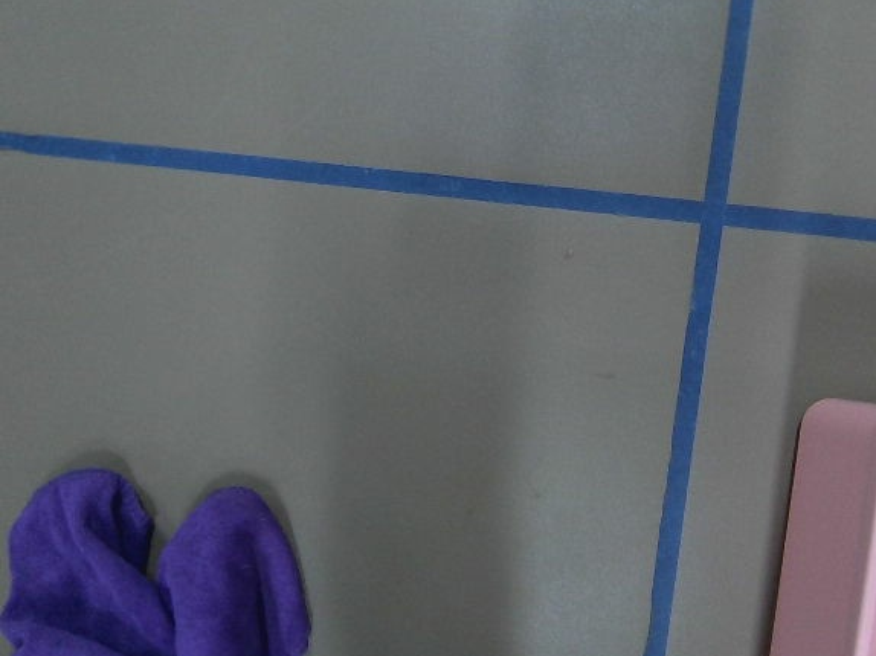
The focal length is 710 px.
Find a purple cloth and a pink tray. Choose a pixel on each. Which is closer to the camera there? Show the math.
Purple cloth: at (99, 633), depth: about 33.0 cm
Pink tray: at (863, 528), depth: about 22.6 cm
Compare the depths: 22.6 < 33.0
Closer to the camera: pink tray
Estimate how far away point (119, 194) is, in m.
0.34
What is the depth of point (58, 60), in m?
0.34
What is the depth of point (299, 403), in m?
0.34
